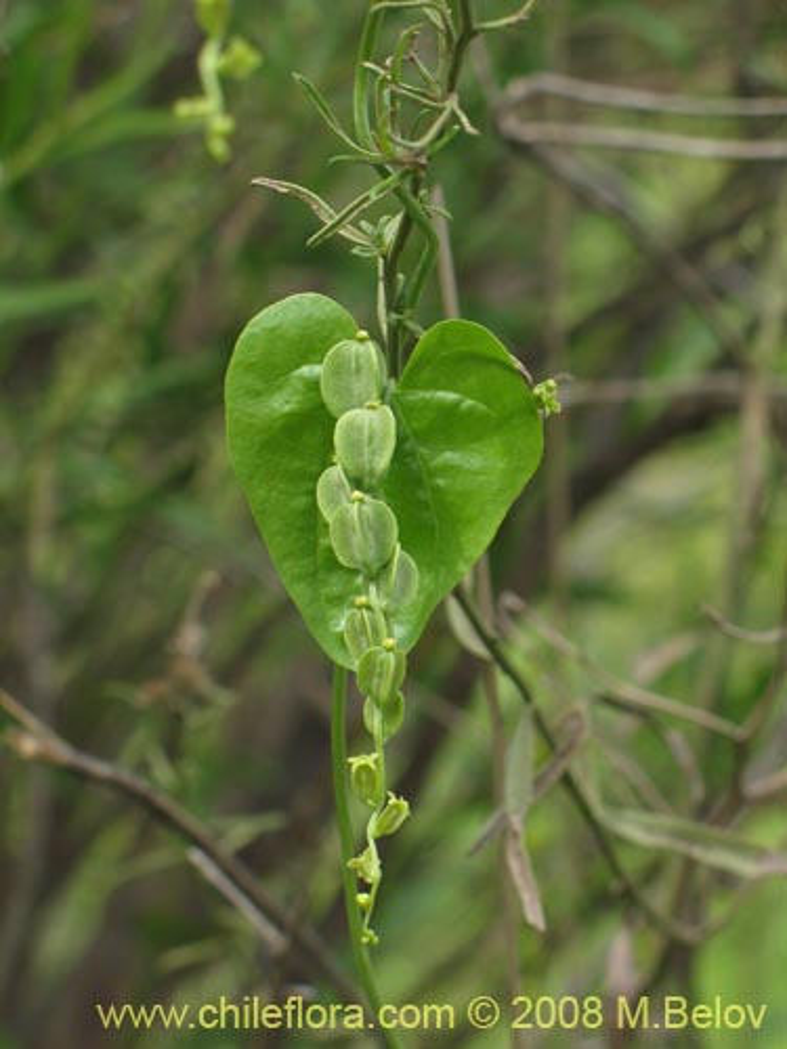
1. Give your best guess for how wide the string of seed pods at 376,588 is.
0.010 m
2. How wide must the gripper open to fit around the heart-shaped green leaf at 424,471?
0.047 m
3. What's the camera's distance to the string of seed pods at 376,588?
0.382 m
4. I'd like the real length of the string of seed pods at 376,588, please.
0.092 m
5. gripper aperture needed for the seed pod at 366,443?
0.009 m
